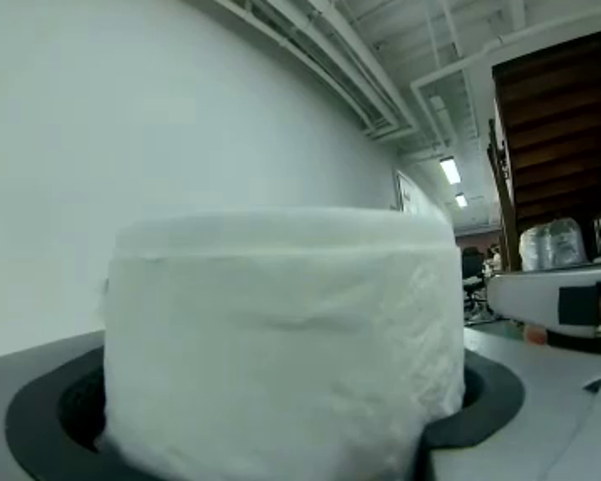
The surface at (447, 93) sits 226 centimetres from the camera.
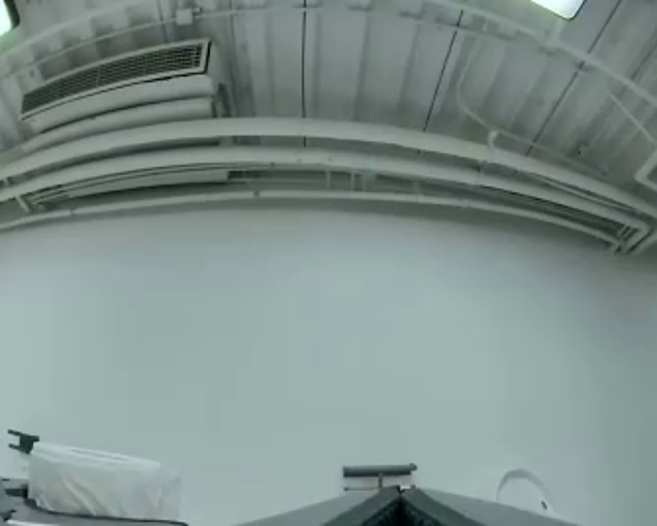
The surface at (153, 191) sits 200 centimetres from the camera.
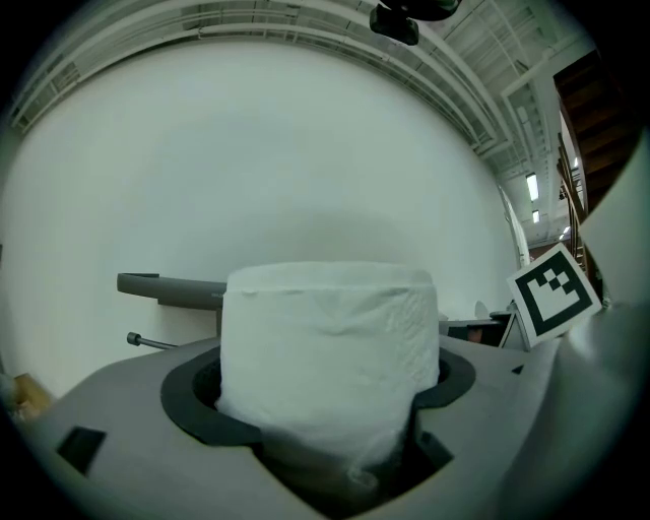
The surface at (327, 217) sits 29 centimetres from the camera.
